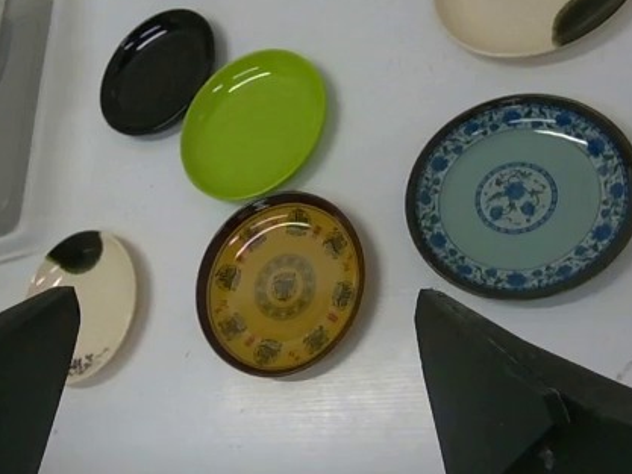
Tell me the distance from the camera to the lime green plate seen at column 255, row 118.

Approx. 55.5 cm

